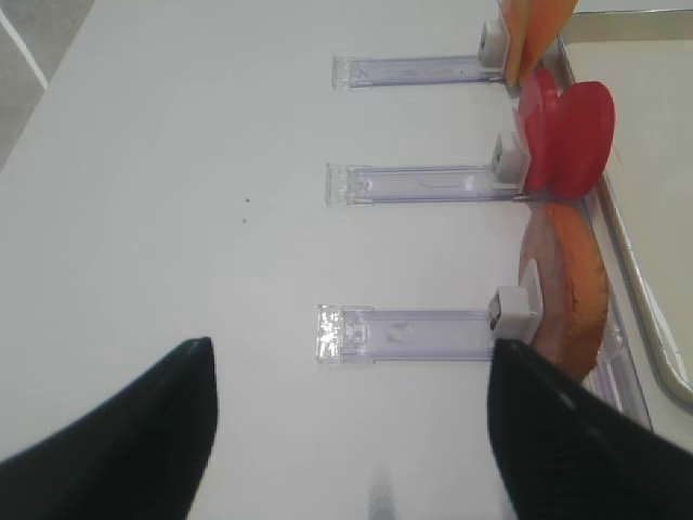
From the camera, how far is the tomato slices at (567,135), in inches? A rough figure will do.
Approximately 14 in.

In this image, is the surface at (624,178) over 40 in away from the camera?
No.

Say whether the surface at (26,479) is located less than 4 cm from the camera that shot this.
No.

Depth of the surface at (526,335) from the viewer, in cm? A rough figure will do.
31 cm, roughly.

